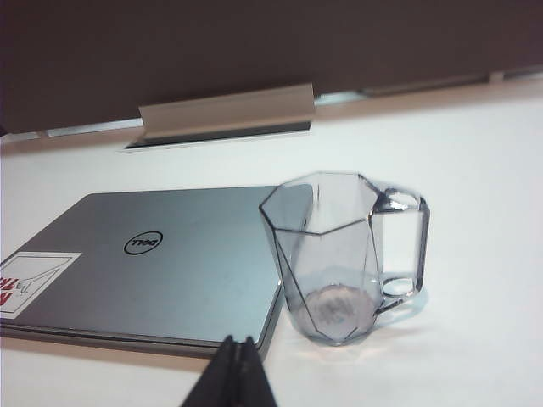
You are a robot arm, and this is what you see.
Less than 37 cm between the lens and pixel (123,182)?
No
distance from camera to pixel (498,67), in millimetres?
677 mm
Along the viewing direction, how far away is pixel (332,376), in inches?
10 in
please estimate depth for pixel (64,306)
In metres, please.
0.34 m
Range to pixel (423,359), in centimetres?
26 cm
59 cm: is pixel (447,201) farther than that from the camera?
No
